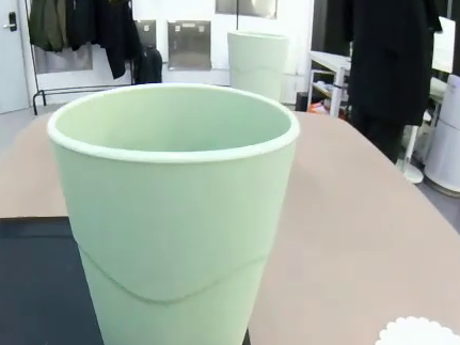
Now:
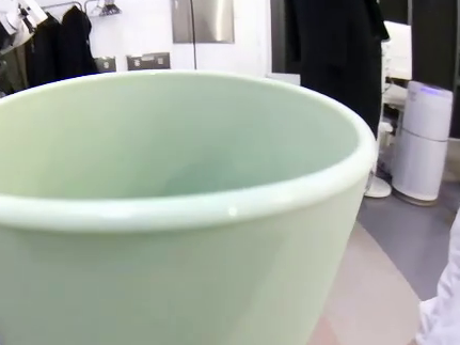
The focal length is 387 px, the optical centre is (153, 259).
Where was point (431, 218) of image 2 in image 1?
[458, 209]
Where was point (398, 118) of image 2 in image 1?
[435, 108]
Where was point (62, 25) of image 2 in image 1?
out of view
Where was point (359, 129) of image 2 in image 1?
moved
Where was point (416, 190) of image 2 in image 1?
[447, 181]
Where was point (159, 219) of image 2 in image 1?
moved
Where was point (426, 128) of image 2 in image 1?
out of view
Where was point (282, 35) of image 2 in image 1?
[323, 16]
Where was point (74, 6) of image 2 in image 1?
out of view
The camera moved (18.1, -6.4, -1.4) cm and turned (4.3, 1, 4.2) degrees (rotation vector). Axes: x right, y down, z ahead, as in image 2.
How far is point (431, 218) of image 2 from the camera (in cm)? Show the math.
Same point in image 1: (458, 209)
Lens distortion: too large to triangulate
Depth ≈ 214.5 cm
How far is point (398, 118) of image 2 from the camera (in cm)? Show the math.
Same point in image 1: (435, 108)
Lens distortion: too large to triangulate
Depth ≈ 241.5 cm
